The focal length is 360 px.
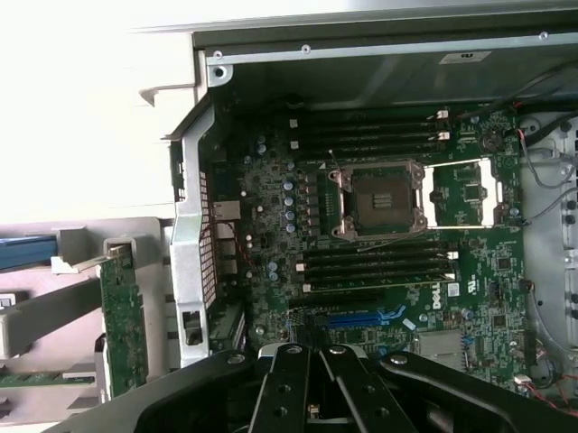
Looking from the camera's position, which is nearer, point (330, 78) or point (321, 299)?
point (330, 78)

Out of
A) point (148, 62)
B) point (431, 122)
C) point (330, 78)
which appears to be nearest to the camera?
point (148, 62)

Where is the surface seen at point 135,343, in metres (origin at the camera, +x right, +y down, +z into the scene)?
(-0.144, 0.116, 0.334)

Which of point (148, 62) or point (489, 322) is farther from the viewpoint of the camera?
point (489, 322)

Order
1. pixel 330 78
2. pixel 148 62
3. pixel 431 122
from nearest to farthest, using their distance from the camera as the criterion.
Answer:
1. pixel 148 62
2. pixel 330 78
3. pixel 431 122

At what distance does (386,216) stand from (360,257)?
4.8 centimetres

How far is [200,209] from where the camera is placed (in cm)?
21.7

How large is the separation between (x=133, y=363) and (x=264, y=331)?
0.125 meters

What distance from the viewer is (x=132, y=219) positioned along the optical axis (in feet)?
1.201

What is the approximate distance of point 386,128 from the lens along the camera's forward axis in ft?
1.142

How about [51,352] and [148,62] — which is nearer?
[148,62]

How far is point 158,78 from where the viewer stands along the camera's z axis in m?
0.200

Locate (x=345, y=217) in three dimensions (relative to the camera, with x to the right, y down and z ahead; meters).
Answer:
(0.056, -0.003, 0.349)

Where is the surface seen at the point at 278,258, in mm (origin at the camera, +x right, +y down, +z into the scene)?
(-9, 37, 353)

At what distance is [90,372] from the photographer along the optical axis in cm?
34.3

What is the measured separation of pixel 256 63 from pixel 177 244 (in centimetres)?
11.3

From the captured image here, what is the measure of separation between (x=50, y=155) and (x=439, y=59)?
37.7 cm

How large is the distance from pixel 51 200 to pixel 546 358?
21.19 inches

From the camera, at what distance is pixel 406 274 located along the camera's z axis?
35.2 centimetres

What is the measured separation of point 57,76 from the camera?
365mm

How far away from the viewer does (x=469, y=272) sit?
0.357m

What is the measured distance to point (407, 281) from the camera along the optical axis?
35.1 cm

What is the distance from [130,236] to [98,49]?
199 mm
